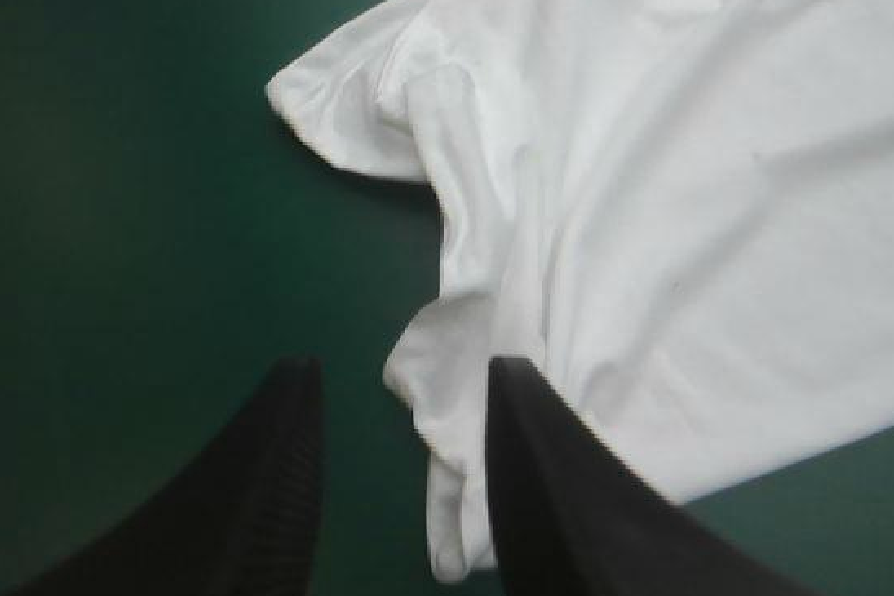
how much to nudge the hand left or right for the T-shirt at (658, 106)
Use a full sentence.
To line the gripper up with the T-shirt at (658, 106), it needs to move 12.9 cm to the right.
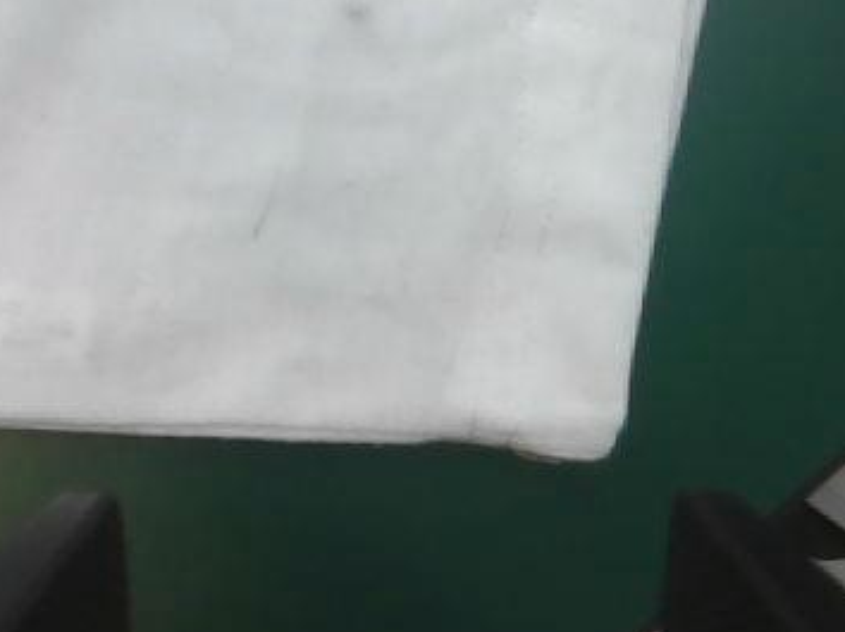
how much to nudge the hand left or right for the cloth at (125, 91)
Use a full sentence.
To line the gripper up with the cloth at (125, 91), it needs to move 4.0 cm to the left.
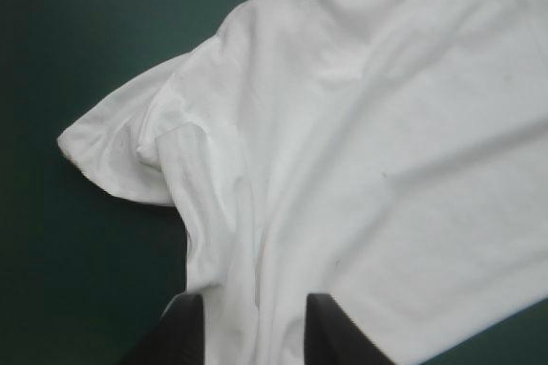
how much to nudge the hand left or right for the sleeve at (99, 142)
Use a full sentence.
To line the gripper up with the sleeve at (99, 142), it needs to move 11.7 cm to the left.
